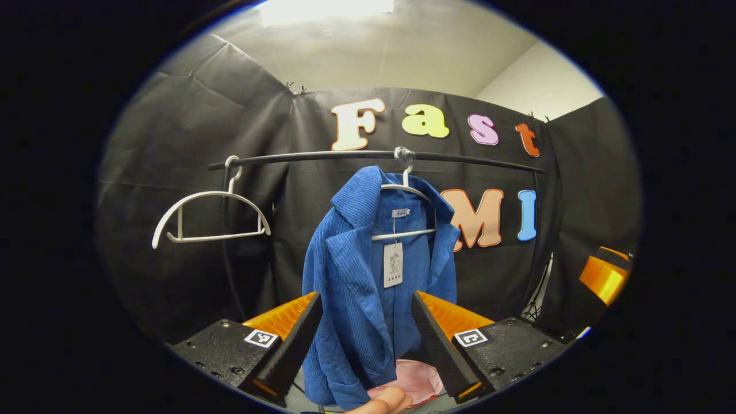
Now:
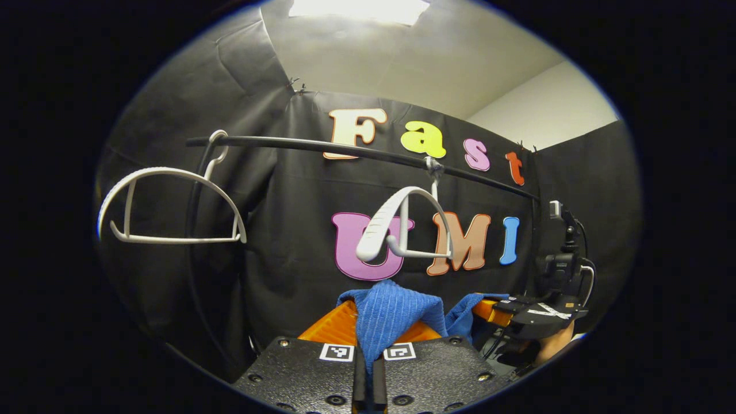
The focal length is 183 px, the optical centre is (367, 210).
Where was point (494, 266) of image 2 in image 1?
[512, 242]
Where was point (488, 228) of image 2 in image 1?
[501, 203]
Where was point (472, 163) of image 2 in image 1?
[479, 138]
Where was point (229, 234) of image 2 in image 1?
[255, 229]
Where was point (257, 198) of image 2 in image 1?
[277, 195]
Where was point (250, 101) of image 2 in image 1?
[253, 114]
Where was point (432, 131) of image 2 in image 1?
[432, 113]
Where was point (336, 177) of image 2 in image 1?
[346, 168]
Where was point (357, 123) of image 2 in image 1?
[358, 115]
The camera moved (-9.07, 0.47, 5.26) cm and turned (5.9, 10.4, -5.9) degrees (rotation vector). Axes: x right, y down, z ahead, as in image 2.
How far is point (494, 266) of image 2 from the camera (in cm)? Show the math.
Same point in image 1: (512, 242)
Lens distortion: too large to triangulate
Depth by eye ≈ 71.4 cm
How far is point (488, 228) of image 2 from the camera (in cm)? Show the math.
Same point in image 1: (501, 203)
Lens distortion: too large to triangulate
Depth by eye ≈ 74.0 cm
